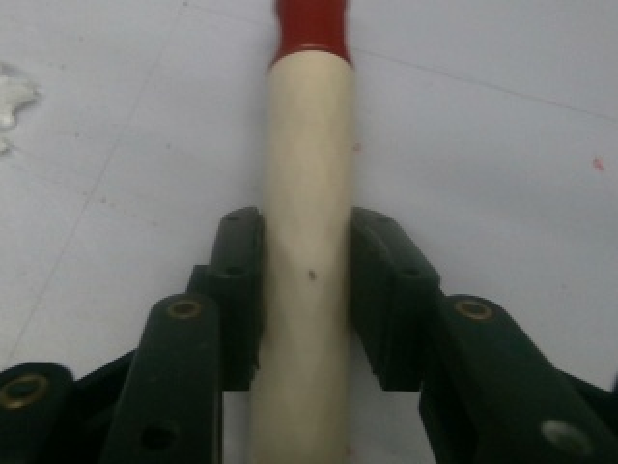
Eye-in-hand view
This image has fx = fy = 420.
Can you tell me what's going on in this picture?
A dark two-fingered gripper is closed around a smooth, cream-coloured cylinder with a red end, which looks like a rolling pin. It lies over a pale surface with faint lines and a few small reddish specks. Part of a whitish, irregular object shows at the left edge.
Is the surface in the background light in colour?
Yes, it's a pale greyish white.
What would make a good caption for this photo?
A robot gripper holds a cream cylinder with a red handle above a pale surface.
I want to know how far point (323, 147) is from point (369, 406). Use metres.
0.063
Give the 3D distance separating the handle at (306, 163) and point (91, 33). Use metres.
0.091
